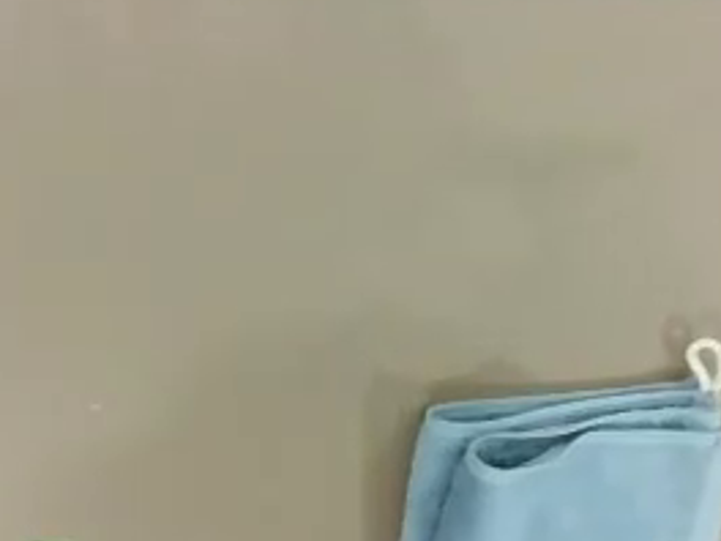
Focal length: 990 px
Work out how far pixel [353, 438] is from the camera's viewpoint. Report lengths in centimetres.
In camera coordinates, pixel [353, 438] has a depth of 46.4 cm.
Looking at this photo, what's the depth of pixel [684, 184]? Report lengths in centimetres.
Looking through the camera, pixel [684, 184] is about 46.6 cm away.
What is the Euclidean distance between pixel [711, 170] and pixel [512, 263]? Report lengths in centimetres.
The vector from pixel [711, 170] to pixel [512, 263] has a length of 11.3 cm.
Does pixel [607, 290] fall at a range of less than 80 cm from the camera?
yes
